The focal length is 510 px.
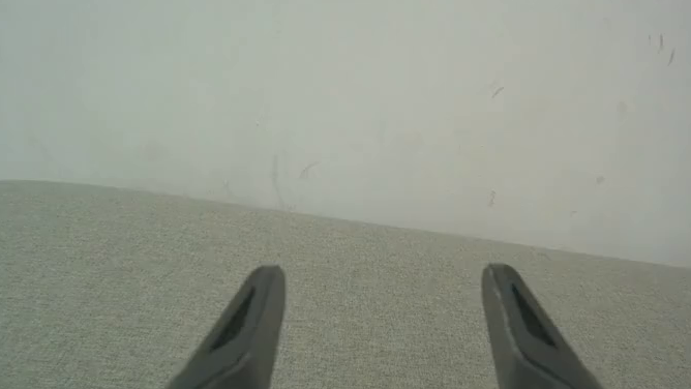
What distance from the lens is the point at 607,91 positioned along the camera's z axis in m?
0.55

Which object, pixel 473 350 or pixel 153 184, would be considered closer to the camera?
pixel 473 350

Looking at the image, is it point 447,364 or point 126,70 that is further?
point 126,70

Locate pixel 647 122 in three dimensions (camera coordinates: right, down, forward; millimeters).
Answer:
(352, -85, 562)

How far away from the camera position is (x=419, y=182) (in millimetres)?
625

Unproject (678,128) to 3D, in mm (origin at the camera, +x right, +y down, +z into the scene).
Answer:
(392, -78, 562)

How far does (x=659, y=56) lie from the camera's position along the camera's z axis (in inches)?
20.75

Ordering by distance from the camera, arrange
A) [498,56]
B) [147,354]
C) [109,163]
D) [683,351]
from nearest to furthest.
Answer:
[147,354] → [683,351] → [498,56] → [109,163]

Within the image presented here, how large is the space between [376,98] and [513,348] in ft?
1.72

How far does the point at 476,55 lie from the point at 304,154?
0.23m

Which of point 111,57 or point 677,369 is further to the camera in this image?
point 111,57

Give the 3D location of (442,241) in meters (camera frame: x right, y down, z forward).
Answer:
(0.088, 0.043, 0.459)

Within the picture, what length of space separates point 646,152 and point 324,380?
1.645 ft

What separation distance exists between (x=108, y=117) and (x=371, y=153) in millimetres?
310

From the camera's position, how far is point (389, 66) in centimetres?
56.3

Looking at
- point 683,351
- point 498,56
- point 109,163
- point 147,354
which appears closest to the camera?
point 147,354

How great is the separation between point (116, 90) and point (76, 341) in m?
0.39

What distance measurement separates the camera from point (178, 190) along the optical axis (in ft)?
2.17

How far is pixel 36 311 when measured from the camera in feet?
1.04

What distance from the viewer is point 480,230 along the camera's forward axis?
0.65 metres

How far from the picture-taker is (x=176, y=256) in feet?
1.27

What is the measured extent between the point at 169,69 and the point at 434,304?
40.9cm

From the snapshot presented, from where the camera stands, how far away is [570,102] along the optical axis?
561 millimetres
